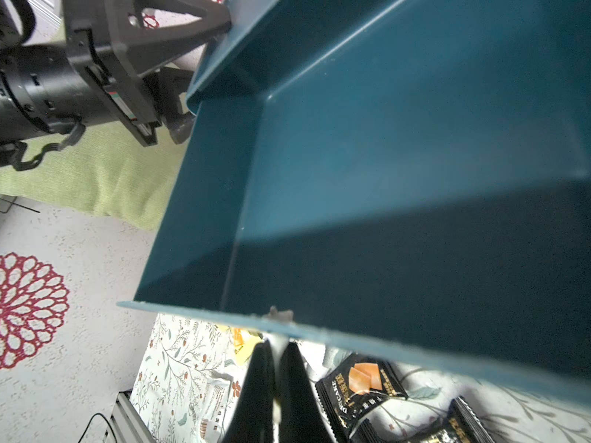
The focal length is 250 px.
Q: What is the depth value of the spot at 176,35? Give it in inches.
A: roughly 6.1 in
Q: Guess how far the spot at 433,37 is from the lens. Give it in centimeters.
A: roughly 12.9 cm
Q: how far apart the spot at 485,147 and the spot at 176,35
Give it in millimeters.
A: roughly 184 mm
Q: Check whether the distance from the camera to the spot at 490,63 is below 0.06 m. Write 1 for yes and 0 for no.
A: 0
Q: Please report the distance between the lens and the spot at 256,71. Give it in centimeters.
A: roughly 18.5 cm
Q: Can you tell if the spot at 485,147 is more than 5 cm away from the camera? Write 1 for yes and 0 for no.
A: 1
